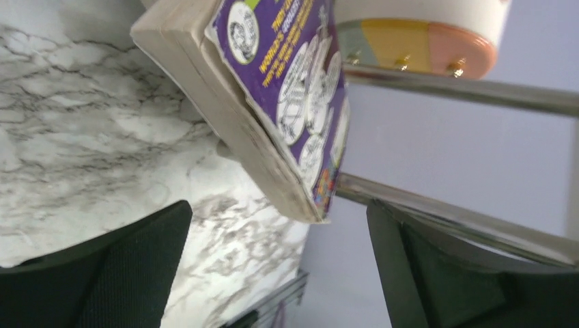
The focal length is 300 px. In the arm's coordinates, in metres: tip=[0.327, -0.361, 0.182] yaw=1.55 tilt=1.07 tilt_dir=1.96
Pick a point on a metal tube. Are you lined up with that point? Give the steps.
Metal tube: pixel (537, 99)
Spot straight below the gripper: (90, 135)
Error right in the picture ≈ 0.264 m
Error up in the picture ≈ 0.008 m
Picture right, in the arm's axes = (cos(yaw), sin(yaw)) = (cos(1.55), sin(1.55)) = (0.021, 1.000)
Picture up, in the arm's axes = (-sin(yaw), cos(yaw)) = (-1.000, 0.021)
Move = error right · picture right + error up · picture up = 0.264 · (0.021, 1.000) + 0.008 · (-1.000, 0.021) = (-0.002, 0.264) m
Target = tip + move = (0.327, -0.361) + (-0.002, 0.264) = (0.325, -0.097) m
Distance to move = √((-0.002)² + 0.264²) = 0.264 m
Lined up (within 0.02 m)? 0.264 ≥ 0.02, so no
